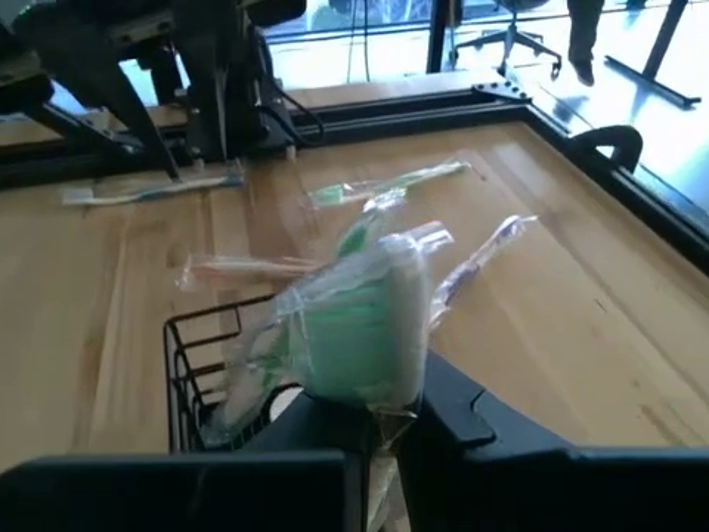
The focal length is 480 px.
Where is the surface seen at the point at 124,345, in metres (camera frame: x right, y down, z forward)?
(-0.175, 0.060, 0.358)

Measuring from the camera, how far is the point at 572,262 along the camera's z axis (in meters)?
0.43

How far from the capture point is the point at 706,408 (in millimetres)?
319

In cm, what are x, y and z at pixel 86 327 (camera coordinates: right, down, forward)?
(-21.3, 4.9, 37.1)

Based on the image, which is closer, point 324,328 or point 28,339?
point 324,328

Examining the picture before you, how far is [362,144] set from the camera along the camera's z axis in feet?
1.96

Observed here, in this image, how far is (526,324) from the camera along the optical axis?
374 mm

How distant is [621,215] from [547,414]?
0.850ft

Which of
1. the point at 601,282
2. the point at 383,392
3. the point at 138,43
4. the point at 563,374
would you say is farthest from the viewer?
the point at 601,282

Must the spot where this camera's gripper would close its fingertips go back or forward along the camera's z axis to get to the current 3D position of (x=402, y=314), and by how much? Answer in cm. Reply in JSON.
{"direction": "back", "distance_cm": 3.0}

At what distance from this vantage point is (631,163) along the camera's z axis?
1.742 feet

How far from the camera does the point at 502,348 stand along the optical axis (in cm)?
35.7

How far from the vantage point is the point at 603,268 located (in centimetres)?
42.2

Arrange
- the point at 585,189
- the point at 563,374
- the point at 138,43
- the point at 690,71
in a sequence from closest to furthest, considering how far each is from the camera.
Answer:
the point at 138,43 < the point at 563,374 < the point at 585,189 < the point at 690,71

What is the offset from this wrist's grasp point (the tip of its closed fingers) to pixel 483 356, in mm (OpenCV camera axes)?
(87, 47, 242)

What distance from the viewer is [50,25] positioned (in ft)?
0.70

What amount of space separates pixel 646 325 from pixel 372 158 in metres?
0.33

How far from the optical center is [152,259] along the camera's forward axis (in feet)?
1.42

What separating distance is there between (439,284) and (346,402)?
1.126 ft

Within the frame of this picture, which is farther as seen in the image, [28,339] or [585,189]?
[585,189]

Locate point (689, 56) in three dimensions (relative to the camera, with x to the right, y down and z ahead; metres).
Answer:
(2.298, -1.438, 3.366)

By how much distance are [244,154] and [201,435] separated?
0.36 meters

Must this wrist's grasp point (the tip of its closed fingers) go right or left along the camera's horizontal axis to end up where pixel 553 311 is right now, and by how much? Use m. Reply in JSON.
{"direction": "right", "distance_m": 0.150}

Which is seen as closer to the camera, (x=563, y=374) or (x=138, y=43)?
(x=138, y=43)

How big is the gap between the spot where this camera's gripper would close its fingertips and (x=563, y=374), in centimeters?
27.5

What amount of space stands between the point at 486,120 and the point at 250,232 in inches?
14.02

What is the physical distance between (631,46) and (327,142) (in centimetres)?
366.4
